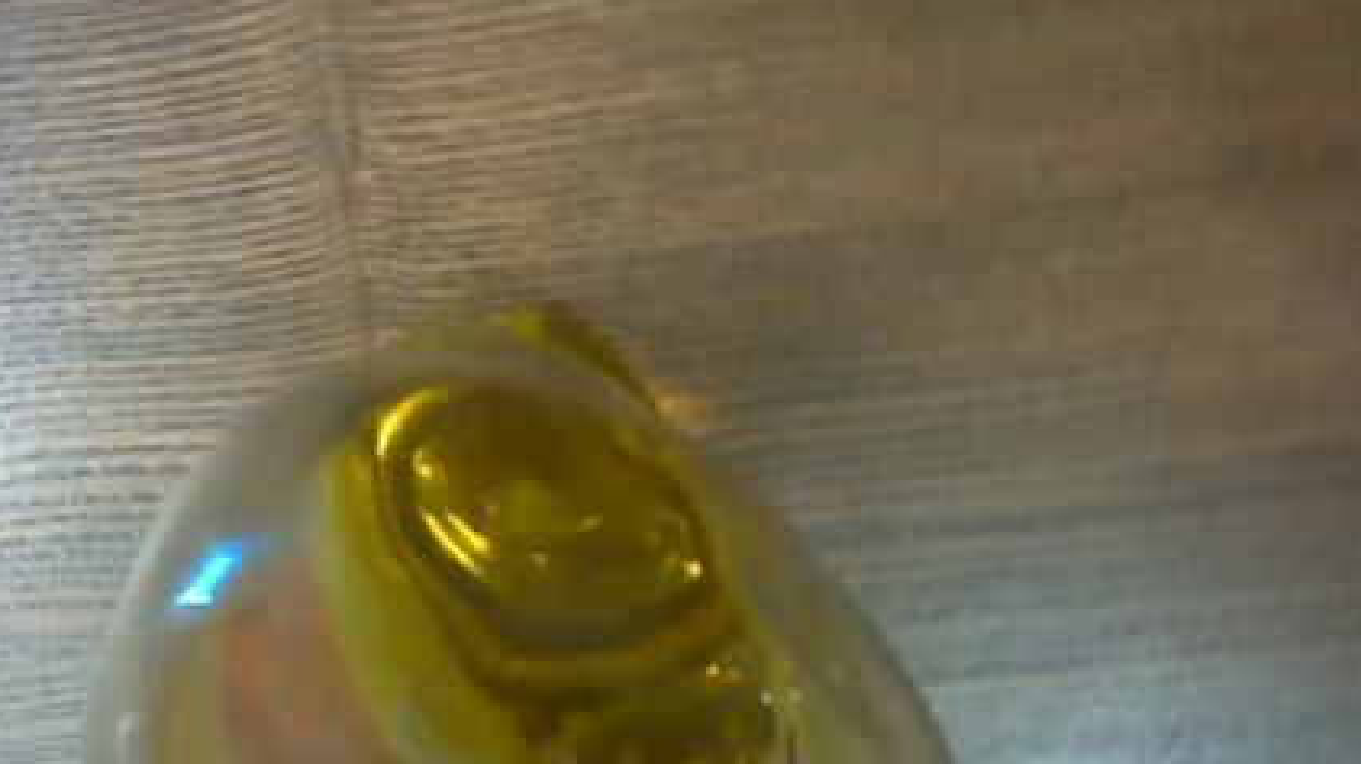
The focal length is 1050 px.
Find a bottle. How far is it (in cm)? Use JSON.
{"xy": [591, 636], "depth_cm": 17.7}
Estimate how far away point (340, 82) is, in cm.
16.4
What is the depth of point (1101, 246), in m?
0.175
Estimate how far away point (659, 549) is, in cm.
18.0
